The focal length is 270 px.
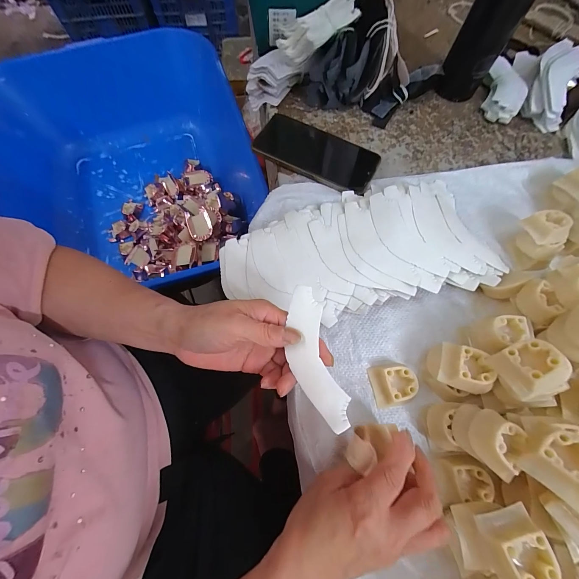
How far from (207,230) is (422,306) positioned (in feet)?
1.14

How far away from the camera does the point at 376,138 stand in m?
0.40

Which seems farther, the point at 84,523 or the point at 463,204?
the point at 463,204

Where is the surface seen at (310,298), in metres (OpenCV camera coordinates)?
(0.018, 0.008, 0.229)

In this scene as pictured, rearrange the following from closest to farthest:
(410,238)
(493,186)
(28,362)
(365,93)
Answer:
(28,362)
(410,238)
(493,186)
(365,93)

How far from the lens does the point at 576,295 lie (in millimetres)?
252

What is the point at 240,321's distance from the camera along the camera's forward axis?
0.700 feet

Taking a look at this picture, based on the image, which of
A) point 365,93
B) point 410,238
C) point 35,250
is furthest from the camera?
point 365,93

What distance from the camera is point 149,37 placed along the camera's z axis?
0.57m

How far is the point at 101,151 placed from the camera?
2.226ft

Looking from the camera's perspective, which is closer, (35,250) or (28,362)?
(28,362)

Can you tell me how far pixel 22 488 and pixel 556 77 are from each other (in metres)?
0.74

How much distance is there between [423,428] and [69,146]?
90.6 centimetres

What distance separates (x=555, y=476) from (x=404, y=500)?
0.330 ft

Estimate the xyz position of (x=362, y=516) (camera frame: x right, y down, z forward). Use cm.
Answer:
(4.9, 15.3, 18.3)

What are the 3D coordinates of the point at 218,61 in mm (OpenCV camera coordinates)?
(-142, -458, 546)

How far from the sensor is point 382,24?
1.224 feet

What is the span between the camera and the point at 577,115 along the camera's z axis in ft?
1.32

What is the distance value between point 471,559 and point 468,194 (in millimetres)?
378

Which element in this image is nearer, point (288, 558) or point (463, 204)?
point (288, 558)

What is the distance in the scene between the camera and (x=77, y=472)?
208mm

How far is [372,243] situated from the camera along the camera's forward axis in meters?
0.30

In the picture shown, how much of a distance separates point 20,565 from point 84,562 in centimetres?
6.4
